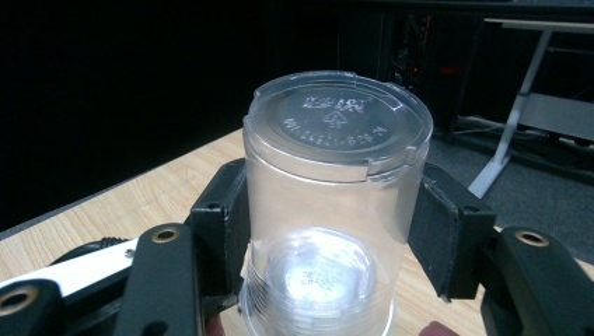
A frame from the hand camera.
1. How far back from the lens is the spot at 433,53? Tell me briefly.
The depth of the spot at 433,53 is 184.7 cm.
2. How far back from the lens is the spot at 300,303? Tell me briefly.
The depth of the spot at 300,303 is 8.4 cm.
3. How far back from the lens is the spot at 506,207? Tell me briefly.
The depth of the spot at 506,207 is 129.8 cm.
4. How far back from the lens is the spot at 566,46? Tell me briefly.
The depth of the spot at 566,46 is 124.3 cm.
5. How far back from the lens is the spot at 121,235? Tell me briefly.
The depth of the spot at 121,235 is 40.8 cm.
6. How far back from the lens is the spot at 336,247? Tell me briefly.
The depth of the spot at 336,247 is 7.6 cm.
